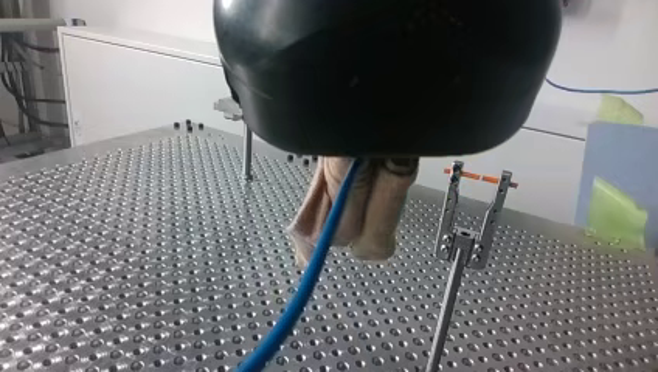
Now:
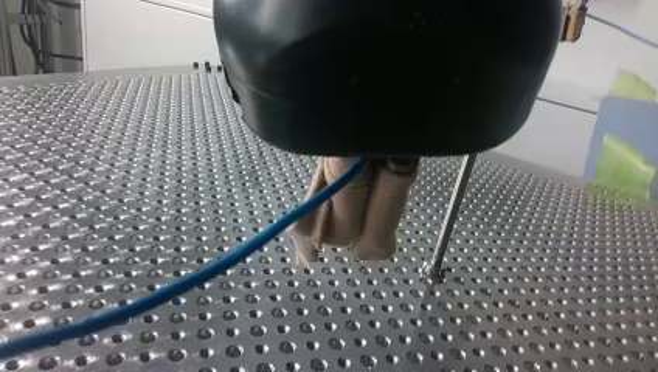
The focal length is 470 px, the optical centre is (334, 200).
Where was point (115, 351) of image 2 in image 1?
out of view
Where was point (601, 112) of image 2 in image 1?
[589, 139]
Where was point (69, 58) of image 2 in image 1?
[52, 101]
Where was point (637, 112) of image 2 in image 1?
[625, 137]
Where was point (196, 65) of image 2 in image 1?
[177, 126]
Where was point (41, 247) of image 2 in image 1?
out of view
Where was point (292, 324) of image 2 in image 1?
out of view
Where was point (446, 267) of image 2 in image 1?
out of view
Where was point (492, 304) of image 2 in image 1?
out of view
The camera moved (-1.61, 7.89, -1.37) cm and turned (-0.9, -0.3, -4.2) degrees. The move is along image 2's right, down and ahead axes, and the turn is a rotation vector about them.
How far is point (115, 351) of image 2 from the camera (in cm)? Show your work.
In image 1: out of view, so can't triangulate
Depth by eye ≈ 23.7 cm
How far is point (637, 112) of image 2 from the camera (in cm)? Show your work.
In image 1: (625, 137)
Lens distortion: small
Corrected for the turn = (625, 137) rotated by (0.9, 0.3, 4.2) degrees = (633, 151)
Parallax in y = 151 − 112 = 39 px
Pixels from centre = 151 − 200 = -49 px
Depth = (focal length × move down − pixels from centre × move ahead) ÷ parallax = (470 × 7.89 − (-49) × (-1.37)) ÷ 39 = (3708.3 − 67.13) ÷ 39 = 3641.17 ÷ 39 = 93.4 cm
